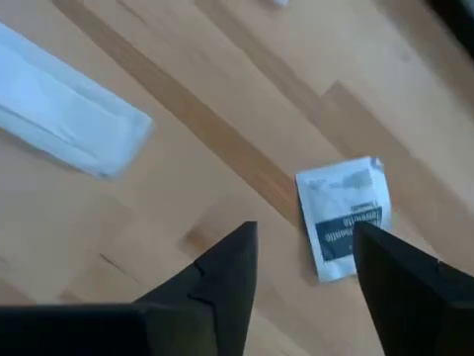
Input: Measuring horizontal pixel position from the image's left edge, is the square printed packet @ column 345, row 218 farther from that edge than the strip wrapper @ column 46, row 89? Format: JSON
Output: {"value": "yes"}
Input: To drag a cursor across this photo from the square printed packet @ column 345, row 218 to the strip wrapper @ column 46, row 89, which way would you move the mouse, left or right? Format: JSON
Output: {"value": "left"}
